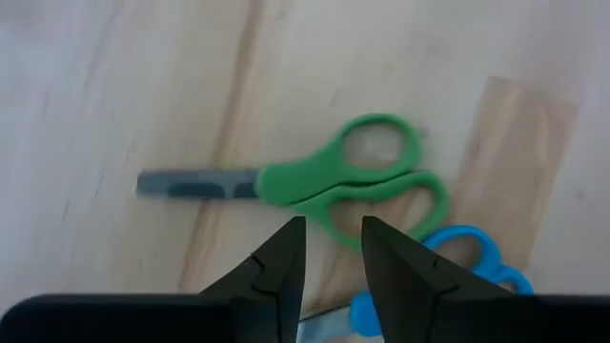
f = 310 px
Question: Reading the camera's view from left to right, is the gripper reached before the blue scissors at pixel (490, 270)?
Answer: Yes.

Question: If a zoomed-in crop is centered on the green scissors at pixel (301, 185) and I want it on the blue scissors at pixel (490, 270) instead, which way do I slide the crop, left or right?
Answer: Right.

Question: Which is nearer to bumping into the bottom border of the picture: the blue scissors at pixel (490, 270) or the green scissors at pixel (301, 185)?
Answer: The blue scissors.

Question: Were the photo printed and hung upside down on a wall, which of the green scissors at pixel (301, 185) or the blue scissors at pixel (490, 270) would be seen nearer the ceiling?
Answer: The blue scissors.

